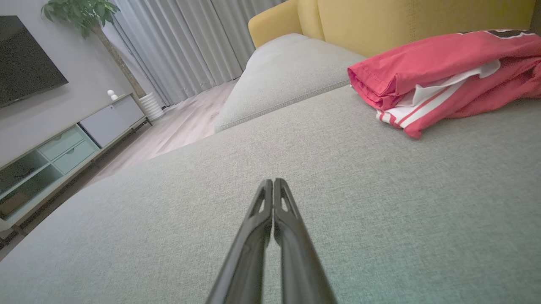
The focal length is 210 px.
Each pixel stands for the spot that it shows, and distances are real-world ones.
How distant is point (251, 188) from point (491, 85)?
0.274 metres

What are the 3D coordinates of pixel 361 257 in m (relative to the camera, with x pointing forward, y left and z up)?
(0.151, -0.066, -0.065)

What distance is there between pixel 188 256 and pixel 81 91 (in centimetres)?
325.1

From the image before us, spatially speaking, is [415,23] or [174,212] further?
[415,23]

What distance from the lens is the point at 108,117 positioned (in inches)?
90.50

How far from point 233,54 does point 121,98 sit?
1.774m

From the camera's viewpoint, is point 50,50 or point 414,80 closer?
point 414,80

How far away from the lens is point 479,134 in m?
0.191

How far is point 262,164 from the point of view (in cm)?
27.2

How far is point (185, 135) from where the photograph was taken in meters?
1.922

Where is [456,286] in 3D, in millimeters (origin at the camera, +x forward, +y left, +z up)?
(121, -113, -72)

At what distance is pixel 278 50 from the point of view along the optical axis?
1408 mm

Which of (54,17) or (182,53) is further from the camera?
(182,53)

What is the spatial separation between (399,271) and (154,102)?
3.700m

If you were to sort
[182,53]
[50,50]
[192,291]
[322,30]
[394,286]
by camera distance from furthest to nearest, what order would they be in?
[182,53] → [50,50] → [322,30] → [192,291] → [394,286]

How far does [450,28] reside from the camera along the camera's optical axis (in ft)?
1.444

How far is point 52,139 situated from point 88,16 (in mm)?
1847

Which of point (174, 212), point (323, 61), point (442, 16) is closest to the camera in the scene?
point (174, 212)

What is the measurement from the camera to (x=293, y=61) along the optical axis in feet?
2.750

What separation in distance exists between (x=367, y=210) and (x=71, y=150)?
100.02 inches

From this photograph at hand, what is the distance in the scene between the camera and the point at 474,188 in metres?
0.156

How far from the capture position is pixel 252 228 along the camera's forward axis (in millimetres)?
74

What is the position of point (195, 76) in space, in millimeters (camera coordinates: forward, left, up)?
(3583, 1294, 1600)
